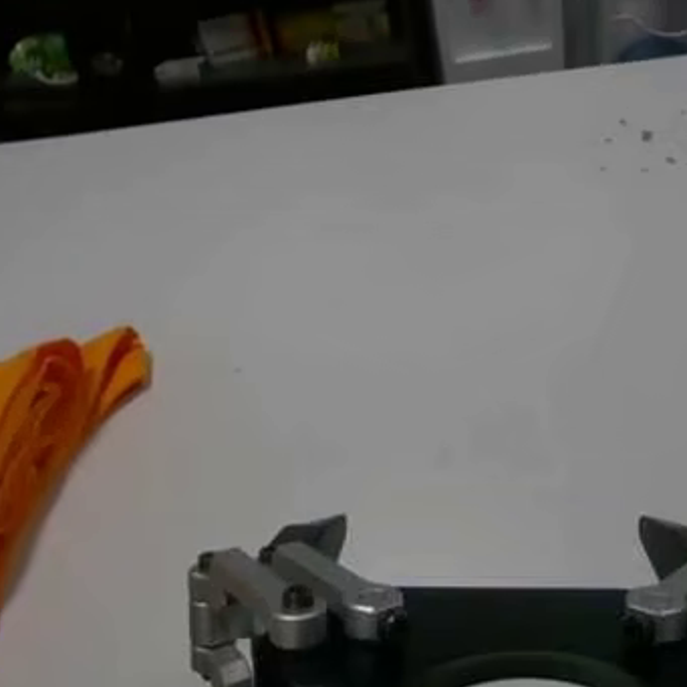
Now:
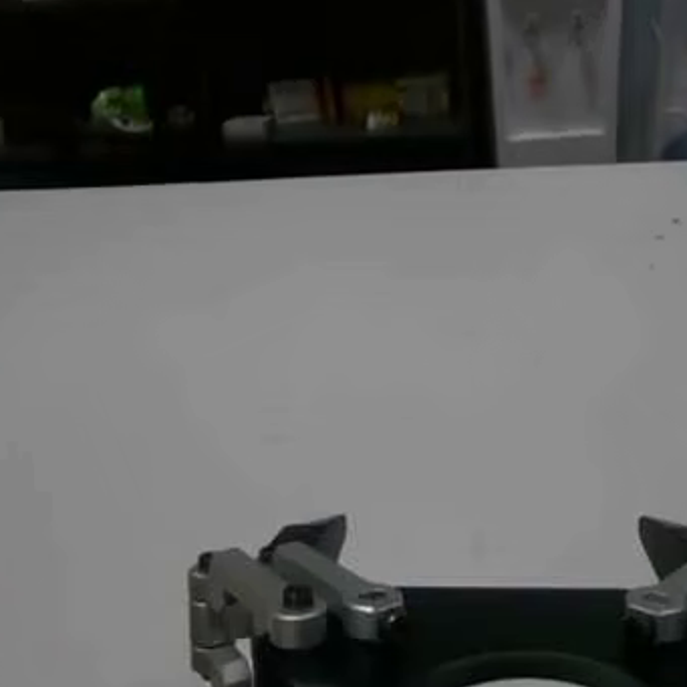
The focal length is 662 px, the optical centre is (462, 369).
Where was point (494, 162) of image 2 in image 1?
[442, 86]
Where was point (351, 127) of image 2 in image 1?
[290, 61]
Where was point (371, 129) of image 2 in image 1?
[312, 61]
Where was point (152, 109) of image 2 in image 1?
[75, 59]
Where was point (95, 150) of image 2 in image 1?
[21, 107]
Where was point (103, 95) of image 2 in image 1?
[20, 47]
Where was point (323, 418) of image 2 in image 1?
[287, 348]
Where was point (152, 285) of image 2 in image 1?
[97, 235]
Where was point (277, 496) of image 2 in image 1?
[249, 427]
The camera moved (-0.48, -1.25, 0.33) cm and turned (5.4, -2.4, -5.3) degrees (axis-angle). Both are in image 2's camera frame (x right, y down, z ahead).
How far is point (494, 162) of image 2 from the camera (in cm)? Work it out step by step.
Same point in image 1: (442, 86)
Lens distortion: small
With the camera's turn undone = (442, 86) rotated by (-5.4, 2.4, 5.3) degrees = (492, 158)
Shift in y = 158 - 162 = -4 px, too small to triangulate
Estimated depth: about 170.7 cm
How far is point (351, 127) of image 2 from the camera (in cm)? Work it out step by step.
Same point in image 1: (290, 61)
Lens distortion: small
With the camera's turn undone = (290, 61) rotated by (-5.4, 2.4, 5.3) degrees = (350, 124)
Shift in y = 124 - 127 = -3 px, too small to triangulate
Estimated depth: about 180.5 cm
